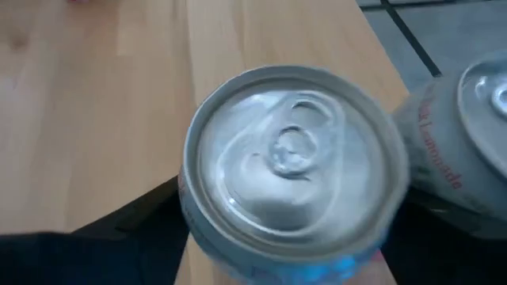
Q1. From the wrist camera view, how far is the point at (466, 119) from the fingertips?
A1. 7.0 centimeters

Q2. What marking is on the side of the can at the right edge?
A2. It has red lettering on a pale background.

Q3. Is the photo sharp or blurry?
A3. It is rather blurry overall.

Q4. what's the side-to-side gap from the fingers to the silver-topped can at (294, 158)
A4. right by 0.2 centimeters

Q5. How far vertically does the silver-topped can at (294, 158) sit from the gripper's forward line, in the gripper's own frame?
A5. up by 2.3 centimeters

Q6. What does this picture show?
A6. A drink can with a silver top is seen from above between dark gripper fingers, with another can to its right and a light wooden surface behind.

